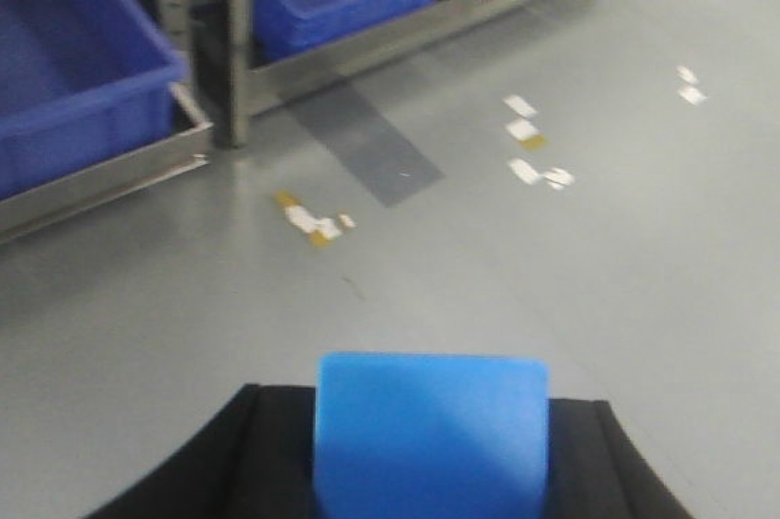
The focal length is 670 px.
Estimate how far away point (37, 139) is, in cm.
110.3
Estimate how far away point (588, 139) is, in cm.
158.1
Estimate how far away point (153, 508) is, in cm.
7.8
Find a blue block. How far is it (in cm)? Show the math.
Pixel: (435, 471)
Edges: (315, 475), (547, 479)
Size in pixels = √((547 - 315)² + (479 - 475)²) = 232 px
Real size ≈ 3.3 cm
Distance from the camera = focal length × real size / size in pixels = 670 × 3.3 / 232 = 9.5 cm
